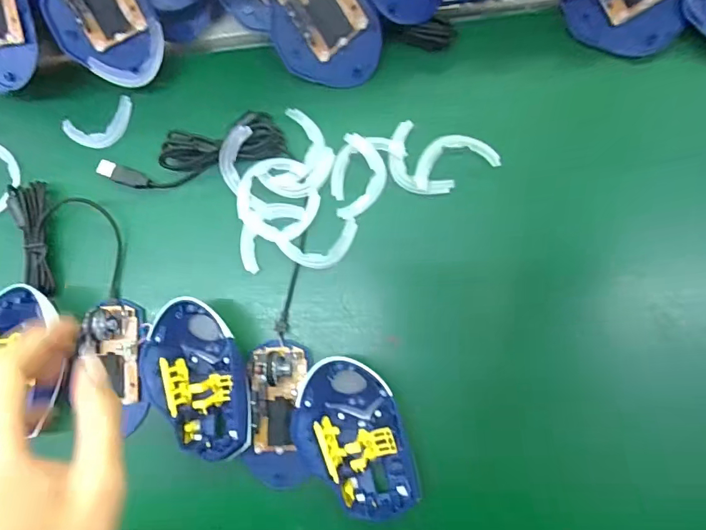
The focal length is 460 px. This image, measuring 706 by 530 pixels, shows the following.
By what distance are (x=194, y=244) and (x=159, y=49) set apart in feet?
0.502

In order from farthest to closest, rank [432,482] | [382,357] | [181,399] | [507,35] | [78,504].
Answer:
[382,357] > [432,482] > [507,35] > [181,399] > [78,504]

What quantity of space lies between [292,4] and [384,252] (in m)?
0.263

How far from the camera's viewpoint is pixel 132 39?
1.171 feet

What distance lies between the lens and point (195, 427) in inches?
13.55

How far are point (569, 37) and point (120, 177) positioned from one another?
0.372m

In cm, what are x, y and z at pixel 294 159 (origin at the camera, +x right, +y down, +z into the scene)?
(-4.7, -8.3, 36.8)

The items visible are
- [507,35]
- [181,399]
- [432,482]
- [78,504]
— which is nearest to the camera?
[78,504]

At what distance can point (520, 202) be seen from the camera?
0.450m

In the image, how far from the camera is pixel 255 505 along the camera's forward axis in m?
0.431

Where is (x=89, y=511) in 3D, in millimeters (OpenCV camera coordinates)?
(-110, 103, 180)

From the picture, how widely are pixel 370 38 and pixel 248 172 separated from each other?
13.6cm

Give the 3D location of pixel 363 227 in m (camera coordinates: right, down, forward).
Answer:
(0.011, -0.042, 0.531)

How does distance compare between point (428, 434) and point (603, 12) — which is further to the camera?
point (428, 434)

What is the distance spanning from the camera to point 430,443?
1.523 feet

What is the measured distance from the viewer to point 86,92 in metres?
0.395

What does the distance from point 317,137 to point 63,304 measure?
259 mm

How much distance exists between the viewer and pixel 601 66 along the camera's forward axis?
38.0cm

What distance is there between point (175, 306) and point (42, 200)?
0.160 metres

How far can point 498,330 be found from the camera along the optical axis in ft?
1.456

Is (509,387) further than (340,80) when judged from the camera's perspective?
Yes

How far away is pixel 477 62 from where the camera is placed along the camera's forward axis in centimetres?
41.1

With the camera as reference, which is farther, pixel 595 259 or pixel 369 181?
pixel 595 259
